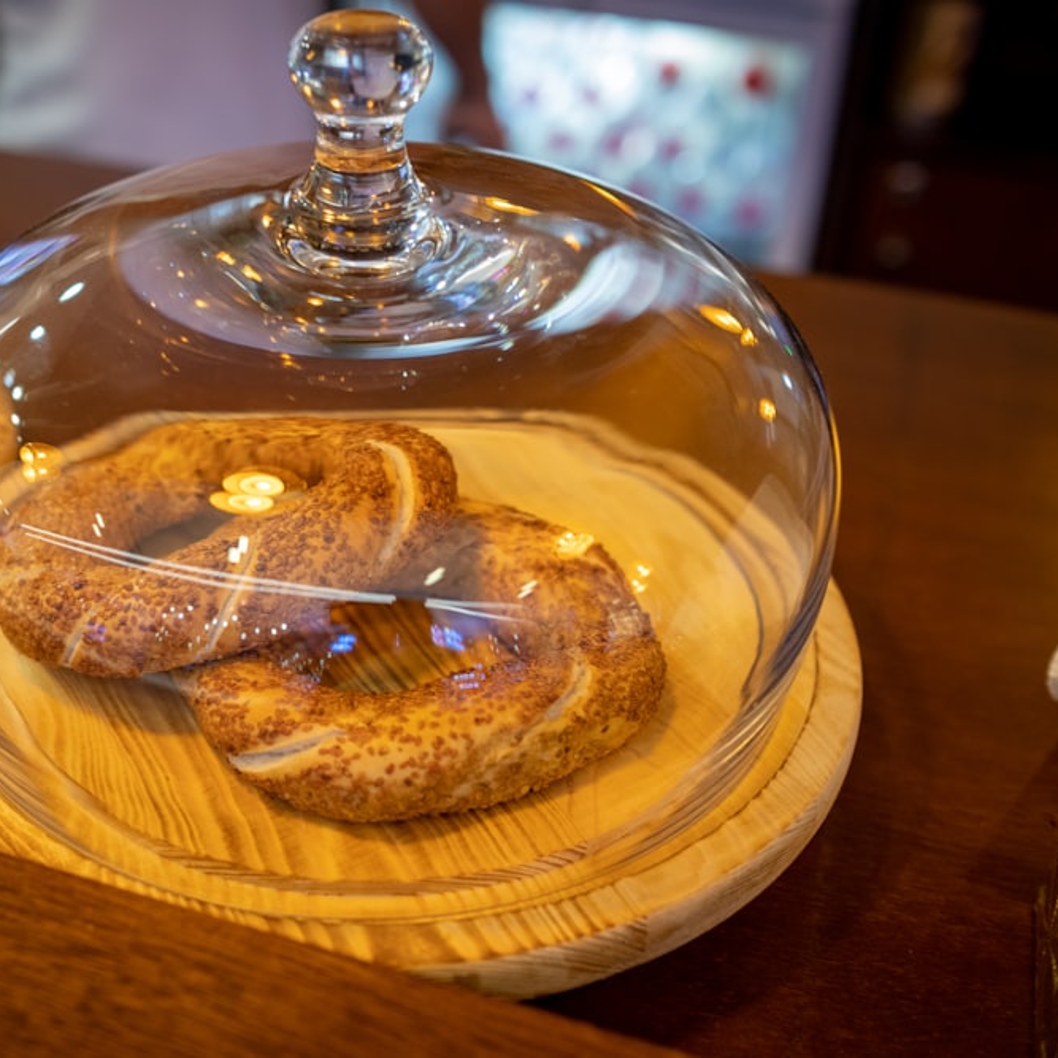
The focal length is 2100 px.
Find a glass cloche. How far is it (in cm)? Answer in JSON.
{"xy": [357, 527], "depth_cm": 60.2}
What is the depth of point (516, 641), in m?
0.605
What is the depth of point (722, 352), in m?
0.635
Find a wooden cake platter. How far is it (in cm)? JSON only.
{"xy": [421, 873], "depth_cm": 58.2}
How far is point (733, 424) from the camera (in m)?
0.637
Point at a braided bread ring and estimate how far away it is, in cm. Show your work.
Pixel: (467, 713)
Edge pixels: (233, 765), (647, 617)
Size in the image = √((647 - 233)² + (765 - 617)²) = 440 px
Physical size ≈ 12.5 cm
Depth = focal length · physical size / size in the image = 2100 · 12.5 / 440 = 59.7 cm
